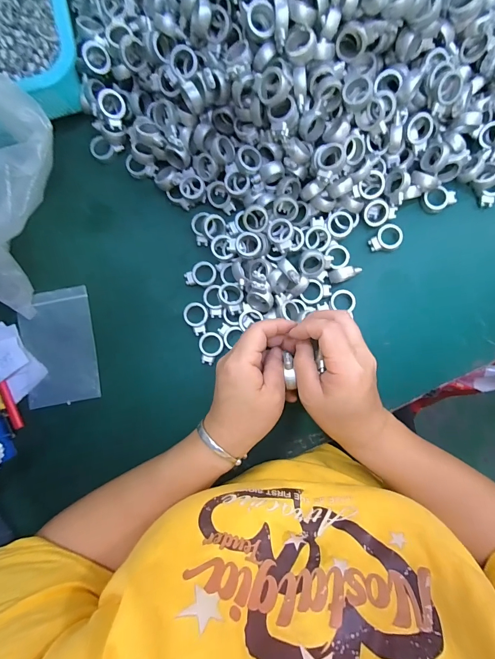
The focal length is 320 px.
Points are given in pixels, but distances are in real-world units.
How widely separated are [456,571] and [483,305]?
260 mm

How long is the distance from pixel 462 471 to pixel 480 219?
10.21 inches

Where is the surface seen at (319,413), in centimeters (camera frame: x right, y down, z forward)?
(6.1, 7.1, 26.3)

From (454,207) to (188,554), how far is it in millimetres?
399

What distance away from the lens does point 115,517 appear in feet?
0.84

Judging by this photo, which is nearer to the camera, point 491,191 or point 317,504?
point 317,504

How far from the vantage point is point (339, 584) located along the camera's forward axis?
18.0 cm

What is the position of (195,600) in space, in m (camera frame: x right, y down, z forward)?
(-0.028, 0.147, 0.167)

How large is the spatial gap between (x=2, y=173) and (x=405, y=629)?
0.41 metres

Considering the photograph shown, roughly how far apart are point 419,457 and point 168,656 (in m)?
0.23

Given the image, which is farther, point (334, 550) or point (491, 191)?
point (491, 191)

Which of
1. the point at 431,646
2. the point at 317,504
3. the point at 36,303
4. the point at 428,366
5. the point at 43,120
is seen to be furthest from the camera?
the point at 36,303

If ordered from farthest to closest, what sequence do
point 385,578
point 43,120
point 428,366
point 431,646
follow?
1. point 428,366
2. point 43,120
3. point 385,578
4. point 431,646

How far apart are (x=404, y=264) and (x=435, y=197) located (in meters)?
0.08

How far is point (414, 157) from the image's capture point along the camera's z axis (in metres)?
0.34

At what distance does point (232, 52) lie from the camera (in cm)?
30.5

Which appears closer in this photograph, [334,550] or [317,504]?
[334,550]

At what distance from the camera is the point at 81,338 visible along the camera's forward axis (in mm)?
362

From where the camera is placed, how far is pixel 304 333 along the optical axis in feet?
0.88

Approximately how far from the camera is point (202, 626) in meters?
0.16

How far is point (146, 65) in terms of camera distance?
0.34 metres

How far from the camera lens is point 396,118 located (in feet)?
1.01

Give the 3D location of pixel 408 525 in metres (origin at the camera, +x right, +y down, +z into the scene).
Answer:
(0.113, 0.138, 0.214)
